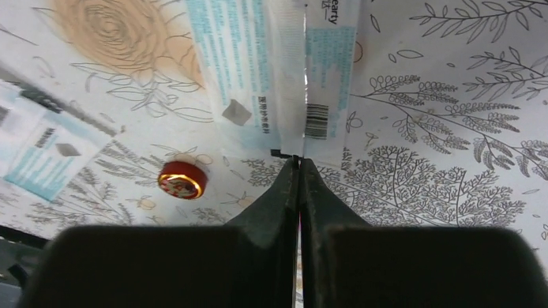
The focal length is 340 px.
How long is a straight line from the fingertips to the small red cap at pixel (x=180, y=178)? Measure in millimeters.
around 71 mm
